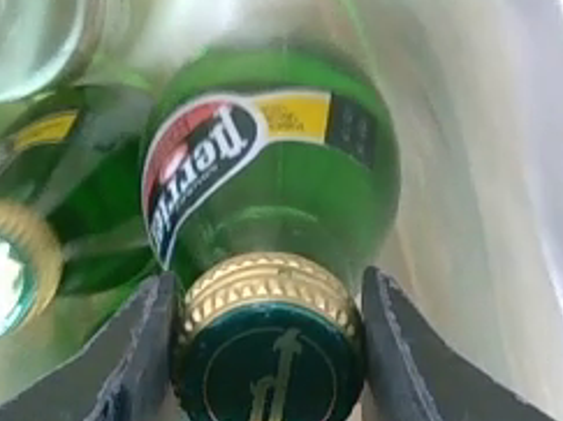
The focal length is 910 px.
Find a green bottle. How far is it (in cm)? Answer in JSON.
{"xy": [272, 179], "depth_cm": 16.6}
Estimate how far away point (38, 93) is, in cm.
27.0
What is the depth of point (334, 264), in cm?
15.5
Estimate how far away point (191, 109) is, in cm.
18.5
